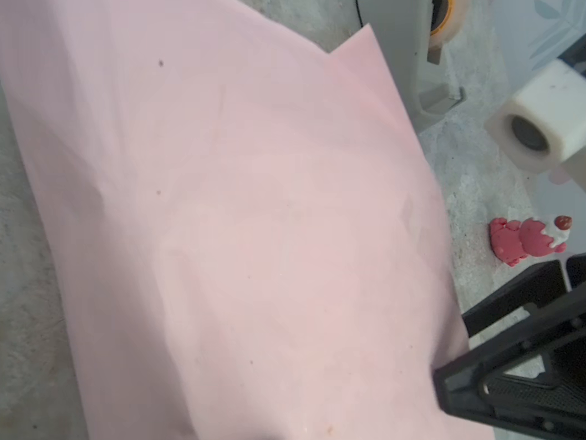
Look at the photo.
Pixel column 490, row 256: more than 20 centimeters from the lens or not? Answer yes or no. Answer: Yes
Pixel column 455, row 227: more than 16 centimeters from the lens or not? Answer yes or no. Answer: Yes
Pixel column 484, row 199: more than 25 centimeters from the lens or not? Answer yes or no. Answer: Yes
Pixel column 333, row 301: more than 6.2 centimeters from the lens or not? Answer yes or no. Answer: Yes
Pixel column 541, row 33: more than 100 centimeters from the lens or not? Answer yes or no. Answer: No
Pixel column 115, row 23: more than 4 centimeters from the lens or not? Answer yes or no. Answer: Yes
